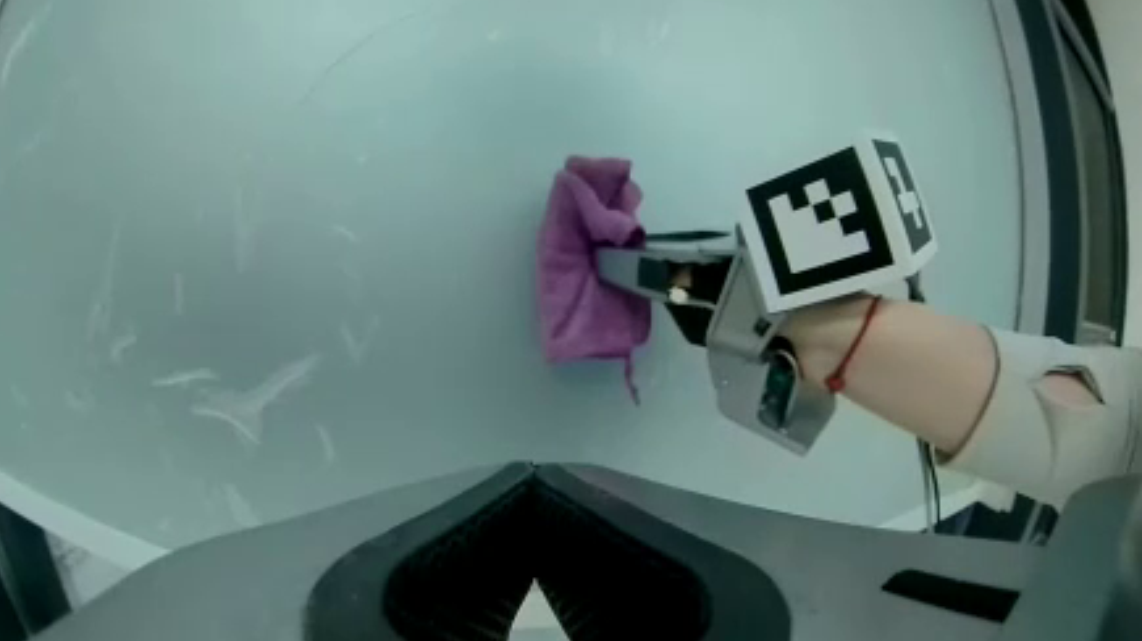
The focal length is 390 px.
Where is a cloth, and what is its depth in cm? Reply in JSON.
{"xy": [586, 264], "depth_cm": 27.4}
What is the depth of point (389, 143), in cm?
27.8
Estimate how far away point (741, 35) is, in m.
0.315
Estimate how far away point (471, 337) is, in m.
0.290
